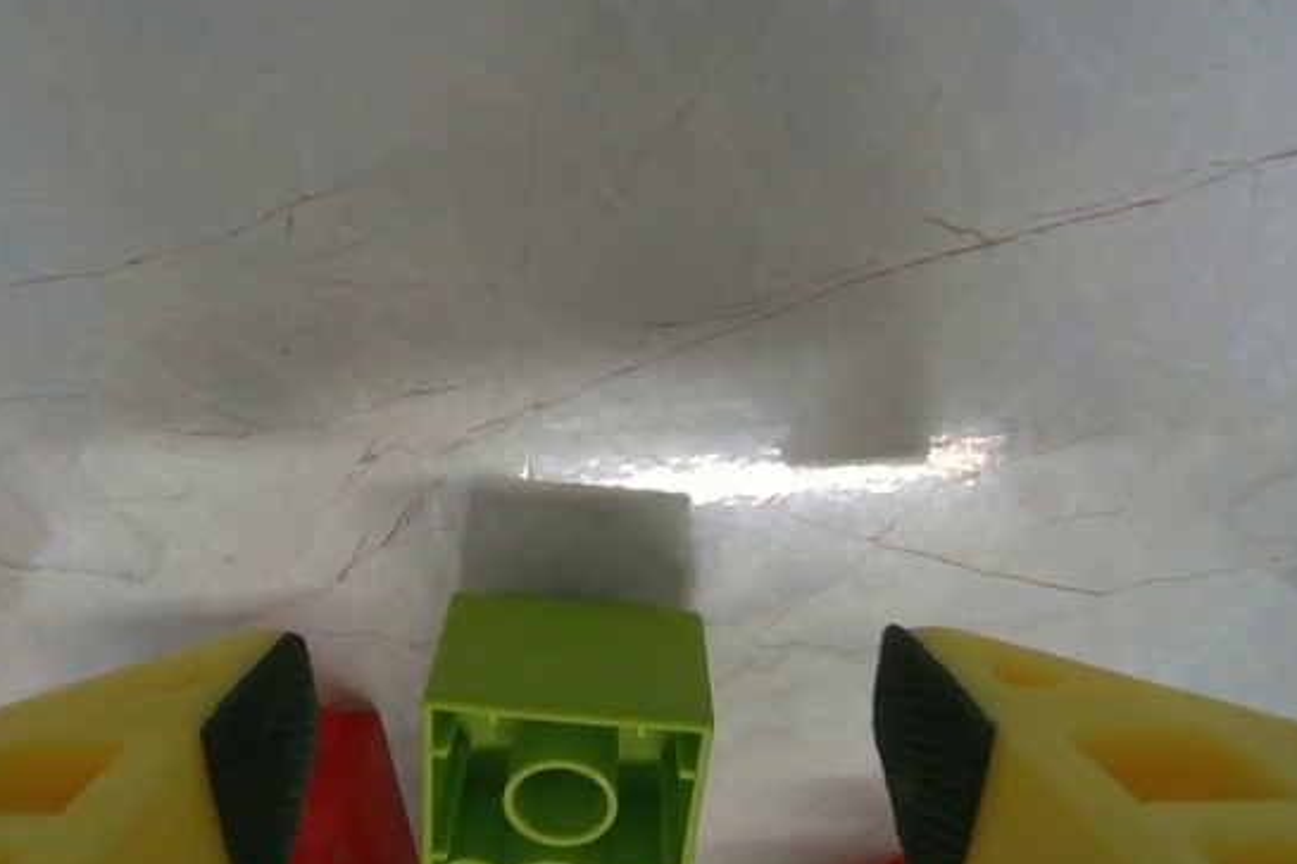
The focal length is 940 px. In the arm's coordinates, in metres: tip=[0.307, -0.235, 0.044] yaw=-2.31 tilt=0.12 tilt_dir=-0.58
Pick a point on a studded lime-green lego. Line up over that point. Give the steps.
Studded lime-green lego: pixel (567, 750)
Where the gripper would land: (596, 535)
Error right in the picture ~ -0.003 m
Error up in the picture ~ -0.015 m
Picture right, in the arm's axes = (cos(yaw), sin(yaw)) = (cos(-2.31), sin(-2.31)) = (-0.674, -0.739)
Picture up, in the arm's axes = (-sin(yaw), cos(yaw)) = (0.739, -0.674)
Move = error right * picture right + error up * picture up = -0.003 * (-0.674, -0.739) + (-0.015) * (0.739, -0.674) = (-0.009, 0.012) m
Target = tip + move = (0.307, -0.235) + (-0.009, 0.012) = (0.298, -0.223) m
Length of the move = sqrt((-0.009)**2 + 0.012**2) = 0.015 m
Lined up before the move (within 0.02 m)? 0.015 < 0.02, so yes
